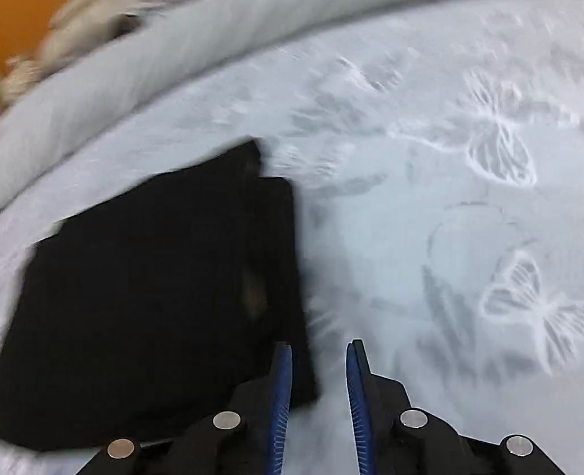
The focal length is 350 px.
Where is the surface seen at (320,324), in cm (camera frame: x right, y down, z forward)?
(1.7, 5.1, 20.2)

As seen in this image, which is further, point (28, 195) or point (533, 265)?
point (28, 195)

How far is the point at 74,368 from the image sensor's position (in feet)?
0.627

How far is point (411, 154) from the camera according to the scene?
26.5 cm

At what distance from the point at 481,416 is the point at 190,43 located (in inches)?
28.72

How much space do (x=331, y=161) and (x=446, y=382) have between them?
0.664 feet

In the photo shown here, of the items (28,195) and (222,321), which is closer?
(222,321)

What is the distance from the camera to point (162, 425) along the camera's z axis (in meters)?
0.168

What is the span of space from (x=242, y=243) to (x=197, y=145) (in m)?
0.273

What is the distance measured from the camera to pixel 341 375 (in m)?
0.177

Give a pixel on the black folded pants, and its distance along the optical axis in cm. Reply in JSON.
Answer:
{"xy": [148, 294], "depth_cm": 19.5}

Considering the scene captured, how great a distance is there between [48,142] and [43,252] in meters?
0.614

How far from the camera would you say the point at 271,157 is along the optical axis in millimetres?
333

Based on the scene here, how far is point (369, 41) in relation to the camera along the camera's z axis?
45.6cm

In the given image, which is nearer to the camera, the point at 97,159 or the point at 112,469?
the point at 112,469

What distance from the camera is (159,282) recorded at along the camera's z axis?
19.7 cm

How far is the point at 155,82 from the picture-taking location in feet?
2.115

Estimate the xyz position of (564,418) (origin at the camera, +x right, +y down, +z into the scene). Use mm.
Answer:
(131, 85, 114)
